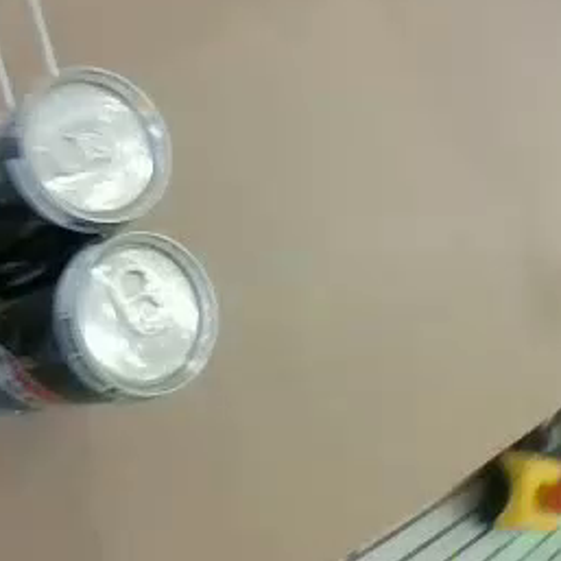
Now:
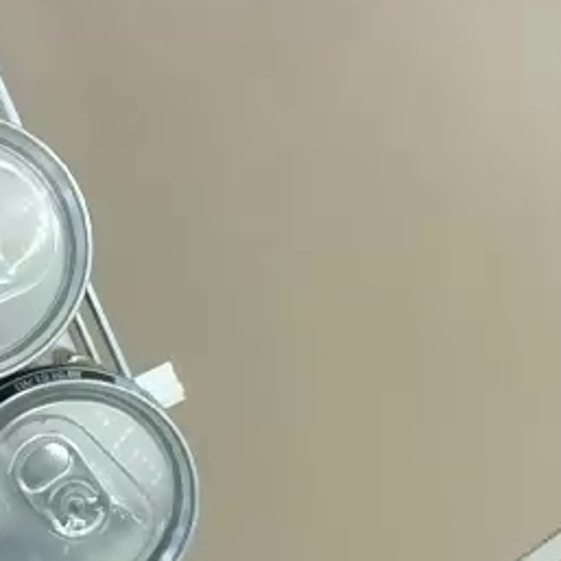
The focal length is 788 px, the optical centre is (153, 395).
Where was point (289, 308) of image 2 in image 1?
hidden
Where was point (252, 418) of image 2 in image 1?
[171, 398]
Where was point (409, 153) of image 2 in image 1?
[284, 220]
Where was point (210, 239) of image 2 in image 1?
hidden
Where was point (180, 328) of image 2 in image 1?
hidden
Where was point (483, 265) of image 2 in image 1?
[335, 308]
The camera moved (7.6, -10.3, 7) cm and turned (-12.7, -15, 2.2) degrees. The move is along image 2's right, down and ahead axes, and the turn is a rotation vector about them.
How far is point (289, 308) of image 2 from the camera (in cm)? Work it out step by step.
Same point in image 1: hidden, so can't triangulate
Depth ≈ 32.7 cm
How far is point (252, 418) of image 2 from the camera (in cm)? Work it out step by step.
Same point in image 1: (171, 398)
Lens distortion: small
Corrected for the turn = (171, 398) rotated by (12.7, 15, -2.2) degrees = (384, 211)
Parallax in y = 211 − 418 = -207 px
Pixels from centre = 211 − 395 = -184 px
Depth = (focal length × move down − pixels from centre × move ahead) / parallax = (788 × (-10.3) − (-184) × 7) / (-207) = (-8116.4 − (-1288)) / (-207) = -6828.4 / (-207) = 33.0 cm
